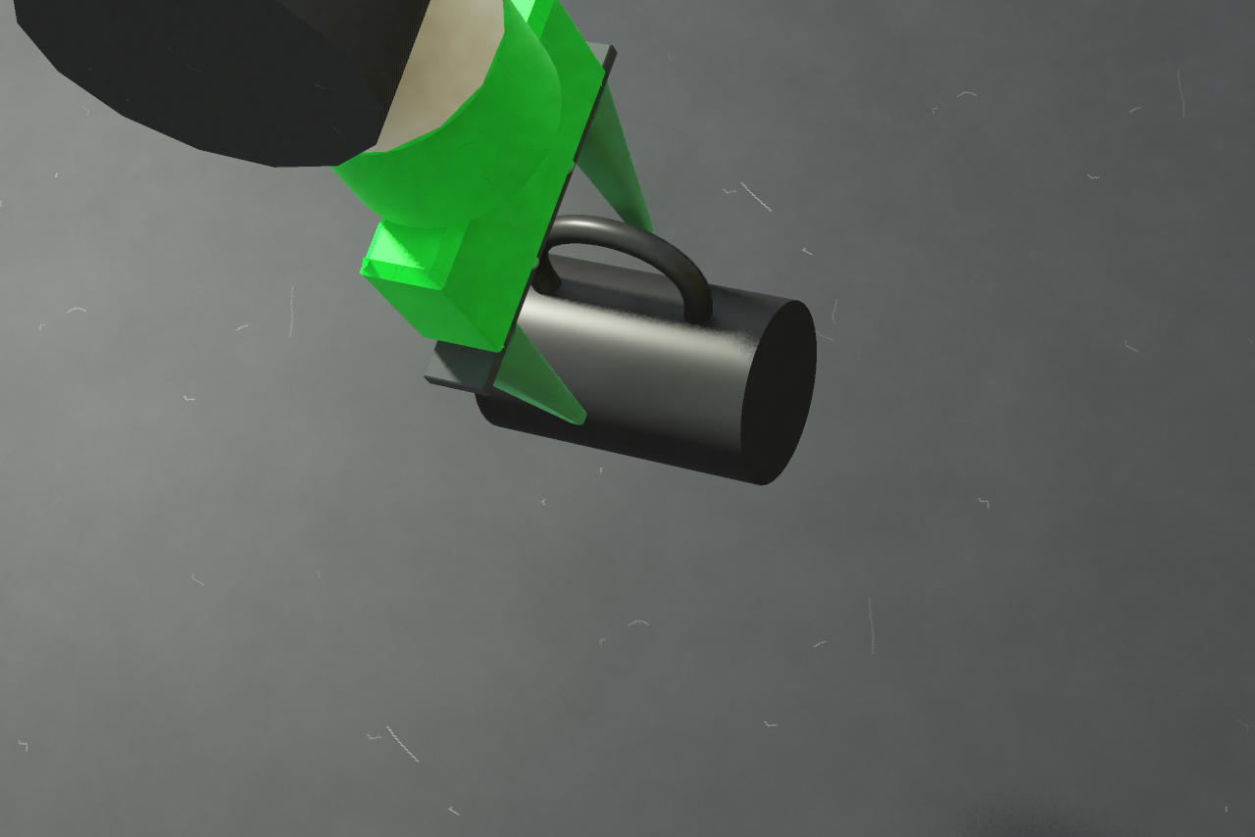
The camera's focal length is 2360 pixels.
Question: Of the mug at x=664, y=358 and the surface at x=39, y=64, is the latter farther from the camera?
[a] No [b] Yes
Answer: [b]

Question: What's the spatial distance between the surface at x=138, y=663 and the mug at x=664, y=358?
[a] 38.2 cm [b] 22.0 cm
Answer: [a]

Question: which one closer to camera, the surface at x=134, y=158 or the surface at x=483, y=34?
[a] the surface at x=134, y=158 [b] the surface at x=483, y=34
Answer: [b]

